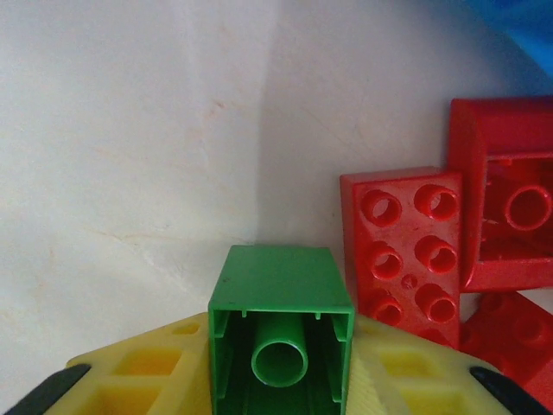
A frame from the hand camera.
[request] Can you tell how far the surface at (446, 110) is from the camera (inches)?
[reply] 4.3 inches
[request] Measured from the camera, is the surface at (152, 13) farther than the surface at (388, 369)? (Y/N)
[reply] Y
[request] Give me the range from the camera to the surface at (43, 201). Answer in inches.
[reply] 4.5 inches
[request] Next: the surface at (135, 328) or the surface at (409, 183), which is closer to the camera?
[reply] The surface at (409, 183)
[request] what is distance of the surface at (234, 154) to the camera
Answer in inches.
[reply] 4.4 inches
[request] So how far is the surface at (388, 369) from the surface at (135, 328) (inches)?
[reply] 3.7 inches
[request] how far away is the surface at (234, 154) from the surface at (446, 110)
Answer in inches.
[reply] 2.8 inches
